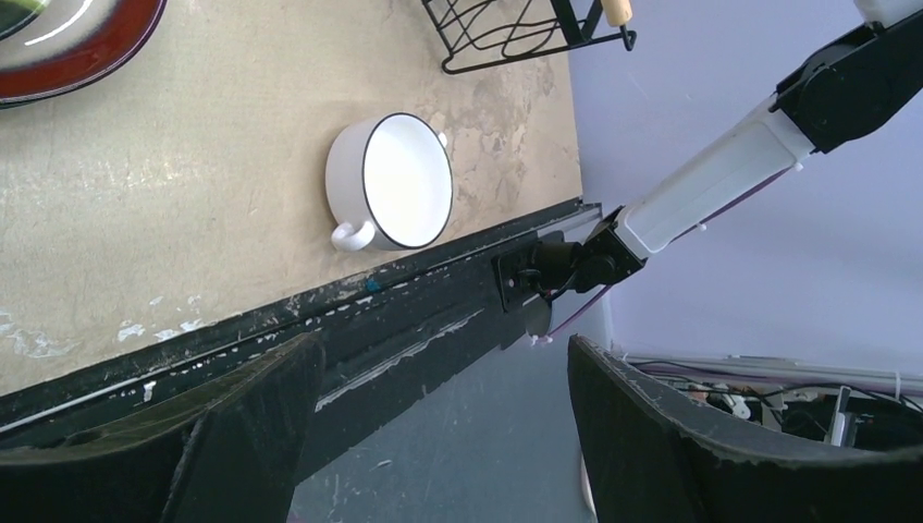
<question>Would moving right or moving left take the gripper away from the red-rimmed plate near column 85, row 35? Answer in JSON.</question>
<answer>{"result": "right"}</answer>
<question>From the camera's view, to reach the white two-handled cup, which way must the red-rimmed plate near column 85, row 35 travel horizontally? Answer in JSON.</question>
<answer>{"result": "right"}</answer>
<question>Okay, so there's the red-rimmed plate near column 85, row 35. Is the white two-handled cup closer to the camera than that, or farther? Answer in JSON.</question>
<answer>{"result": "farther"}</answer>
<question>The white two-handled cup remains still. In the picture, must the red-rimmed plate near column 85, row 35 travel down or up to get to it? Answer in JSON.</question>
<answer>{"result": "down"}</answer>
